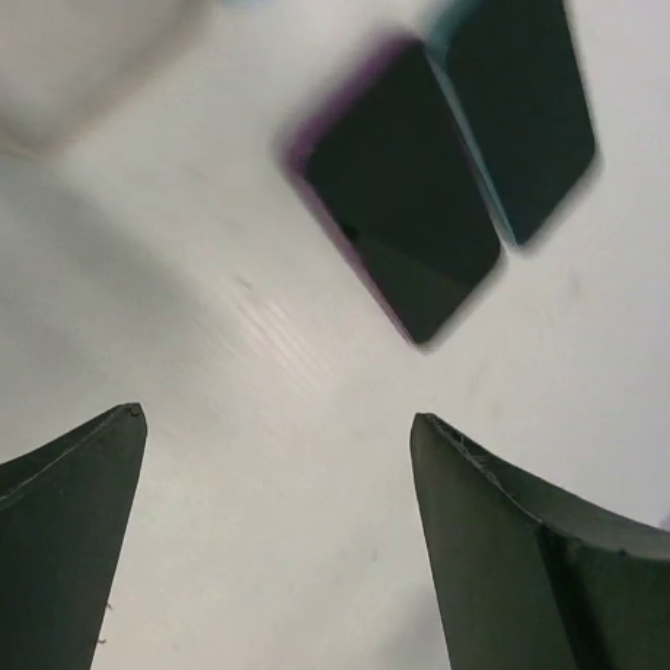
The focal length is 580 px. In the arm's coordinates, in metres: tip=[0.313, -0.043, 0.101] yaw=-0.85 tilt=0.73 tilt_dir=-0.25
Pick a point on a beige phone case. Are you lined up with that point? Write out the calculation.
Beige phone case: pixel (29, 69)
Where the gripper would land if lowered vertically: (143, 309)
Gap right in the image ≈ -0.024 m
Gap up in the image ≈ 0.081 m
Image right, in the arm's axes = (cos(yaw), sin(yaw)) = (cos(-0.85), sin(-0.85)) = (0.660, -0.751)
Image up, in the arm's axes = (-sin(yaw), cos(yaw)) = (0.751, 0.660)
Move = gap right * image right + gap up * image up = -0.024 * (0.660, -0.751) + 0.081 * (0.751, 0.660) = (0.045, 0.071) m
New position = tip + move = (0.313, -0.043) + (0.045, 0.071) = (0.358, 0.028) m
Length of the move = sqrt(0.045^2 + 0.071^2) = 0.084 m
Lined up (within 0.02 m)? 0.084 >= 0.02, so no
